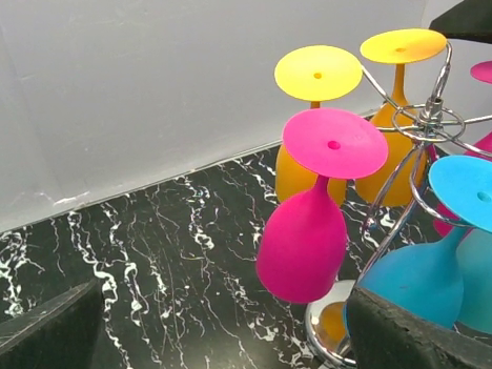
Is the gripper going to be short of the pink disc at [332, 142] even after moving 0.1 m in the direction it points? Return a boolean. True
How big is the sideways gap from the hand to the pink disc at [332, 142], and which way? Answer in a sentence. Laterally, the pink disc at [332, 142] lies away from the gripper tips by 0.076 m right.
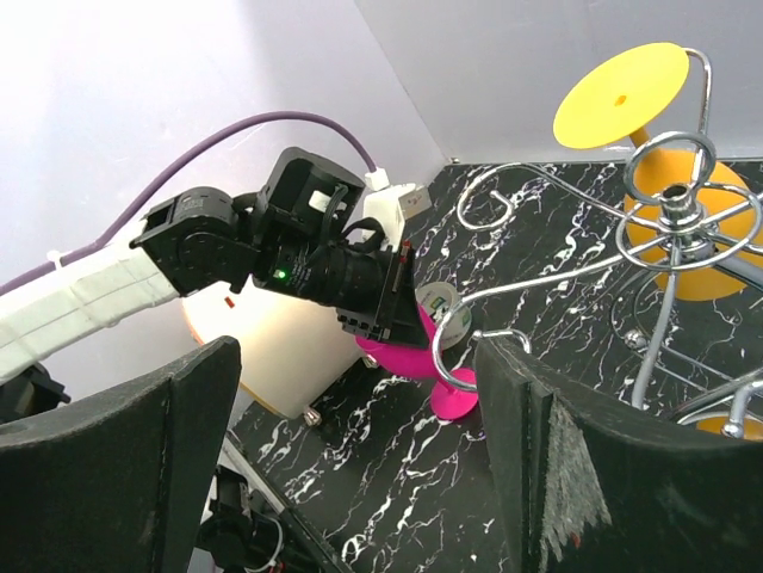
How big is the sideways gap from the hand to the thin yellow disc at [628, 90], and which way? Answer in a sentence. Laterally, the thin yellow disc at [628, 90] lies away from the gripper tips by 0.153 m right.
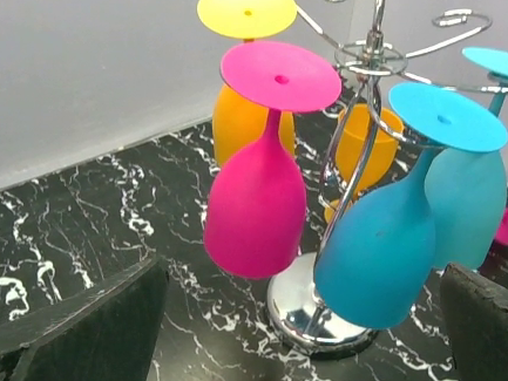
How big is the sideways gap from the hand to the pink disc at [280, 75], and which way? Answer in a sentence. Laterally, the pink disc at [280, 75] lies away from the gripper tips by 0.016 m left.
